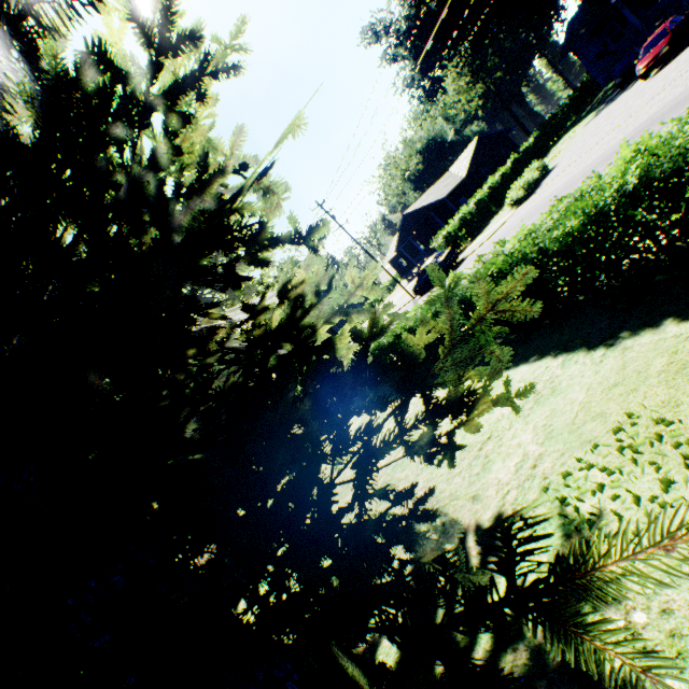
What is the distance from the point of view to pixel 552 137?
1481 inches

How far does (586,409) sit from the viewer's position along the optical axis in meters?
4.51

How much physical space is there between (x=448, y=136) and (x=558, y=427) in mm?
75668

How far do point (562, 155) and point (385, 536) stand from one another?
99.3 ft

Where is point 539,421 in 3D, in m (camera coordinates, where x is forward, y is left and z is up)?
(5.04, -2.86, -1.13)

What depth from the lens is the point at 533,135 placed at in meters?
36.7

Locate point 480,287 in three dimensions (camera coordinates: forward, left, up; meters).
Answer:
(2.93, -1.16, 0.48)

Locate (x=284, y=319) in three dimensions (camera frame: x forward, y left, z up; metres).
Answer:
(5.19, 0.90, 0.38)

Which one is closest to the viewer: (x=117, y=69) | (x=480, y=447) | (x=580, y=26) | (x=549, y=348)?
(x=117, y=69)

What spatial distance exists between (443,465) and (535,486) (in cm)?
211

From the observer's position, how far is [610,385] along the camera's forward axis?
4.48 m

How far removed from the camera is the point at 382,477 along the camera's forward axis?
25.6ft

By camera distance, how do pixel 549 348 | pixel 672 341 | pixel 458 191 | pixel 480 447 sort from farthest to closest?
pixel 458 191 → pixel 549 348 → pixel 480 447 → pixel 672 341

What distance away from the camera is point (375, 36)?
52000mm

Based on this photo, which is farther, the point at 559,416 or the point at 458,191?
the point at 458,191

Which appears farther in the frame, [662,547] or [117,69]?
[117,69]

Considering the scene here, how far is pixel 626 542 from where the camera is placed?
991 millimetres

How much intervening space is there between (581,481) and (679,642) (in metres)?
1.59

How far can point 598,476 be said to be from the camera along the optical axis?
3.66 metres

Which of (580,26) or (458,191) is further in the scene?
(458,191)

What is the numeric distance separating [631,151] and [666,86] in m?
16.6

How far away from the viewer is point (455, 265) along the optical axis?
24641mm

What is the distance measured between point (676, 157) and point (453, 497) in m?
5.00
